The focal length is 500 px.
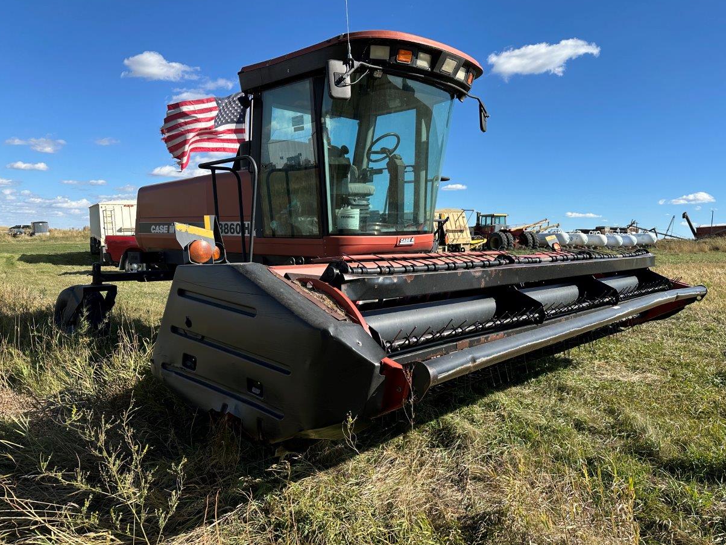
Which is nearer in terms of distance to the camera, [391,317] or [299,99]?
[391,317]

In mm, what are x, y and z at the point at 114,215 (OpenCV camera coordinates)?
(-10396, -2380, 20946)

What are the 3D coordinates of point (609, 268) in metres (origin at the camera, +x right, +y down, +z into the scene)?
(2.19, -0.03, 4.37)

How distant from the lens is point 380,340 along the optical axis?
8.01 ft

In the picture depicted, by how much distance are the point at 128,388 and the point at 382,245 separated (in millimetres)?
2100

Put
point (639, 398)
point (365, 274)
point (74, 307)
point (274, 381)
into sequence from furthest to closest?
1. point (74, 307)
2. point (639, 398)
3. point (365, 274)
4. point (274, 381)

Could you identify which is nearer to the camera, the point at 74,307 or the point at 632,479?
the point at 632,479

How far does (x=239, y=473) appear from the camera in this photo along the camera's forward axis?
2712mm

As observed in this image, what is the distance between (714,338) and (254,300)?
17.2 feet

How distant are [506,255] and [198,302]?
2.26m

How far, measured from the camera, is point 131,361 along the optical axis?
3.57m

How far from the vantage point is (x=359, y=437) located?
3185mm

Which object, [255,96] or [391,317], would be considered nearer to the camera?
[391,317]

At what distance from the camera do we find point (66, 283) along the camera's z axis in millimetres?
11684

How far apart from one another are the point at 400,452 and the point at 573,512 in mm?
1056

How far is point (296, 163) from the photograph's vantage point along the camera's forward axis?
156 inches

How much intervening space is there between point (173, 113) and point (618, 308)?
486 cm

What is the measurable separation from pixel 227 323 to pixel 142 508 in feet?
3.04

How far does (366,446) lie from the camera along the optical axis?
3.05 metres

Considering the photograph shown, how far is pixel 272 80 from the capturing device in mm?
3994

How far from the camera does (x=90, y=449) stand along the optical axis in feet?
8.95

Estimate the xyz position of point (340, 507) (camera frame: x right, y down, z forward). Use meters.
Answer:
(-0.11, 1.13, 2.39)

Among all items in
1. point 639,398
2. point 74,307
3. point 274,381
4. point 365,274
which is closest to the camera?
point 274,381
